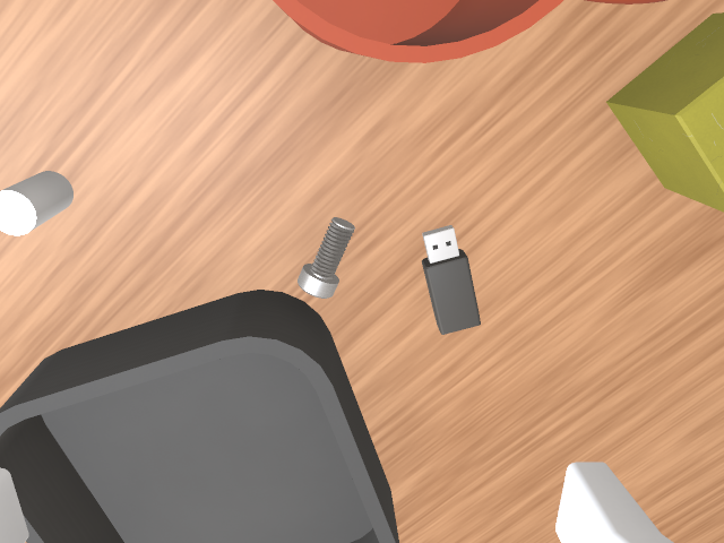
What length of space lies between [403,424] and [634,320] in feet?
0.367

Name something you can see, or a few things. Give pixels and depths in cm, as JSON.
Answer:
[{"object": "bolt", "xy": [327, 260], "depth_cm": 20.8}, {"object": "tray", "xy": [195, 434], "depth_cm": 24.6}, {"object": "cap", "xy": [29, 203], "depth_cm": 17.4}, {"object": "plug", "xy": [449, 282], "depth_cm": 21.8}]

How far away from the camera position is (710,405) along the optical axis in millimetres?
264

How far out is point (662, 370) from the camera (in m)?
0.254

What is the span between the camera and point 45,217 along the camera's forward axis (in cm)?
18.4

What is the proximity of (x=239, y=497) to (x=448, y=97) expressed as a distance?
20.4 cm

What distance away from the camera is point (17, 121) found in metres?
0.193

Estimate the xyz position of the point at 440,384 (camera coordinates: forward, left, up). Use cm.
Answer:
(24.8, -3.5, -5.1)

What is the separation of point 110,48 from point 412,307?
150 millimetres

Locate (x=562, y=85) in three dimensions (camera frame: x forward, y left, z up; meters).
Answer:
(0.202, -0.073, 0.068)

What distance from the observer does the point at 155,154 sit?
7.90 inches

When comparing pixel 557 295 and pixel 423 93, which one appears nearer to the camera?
pixel 423 93

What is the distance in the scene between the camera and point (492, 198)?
21.7 cm

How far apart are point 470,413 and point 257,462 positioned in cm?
10.2

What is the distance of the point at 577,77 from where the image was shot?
20.2cm

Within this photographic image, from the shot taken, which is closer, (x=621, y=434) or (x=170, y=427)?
(x=170, y=427)

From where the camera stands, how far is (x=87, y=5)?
0.180 m

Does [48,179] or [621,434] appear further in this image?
[621,434]
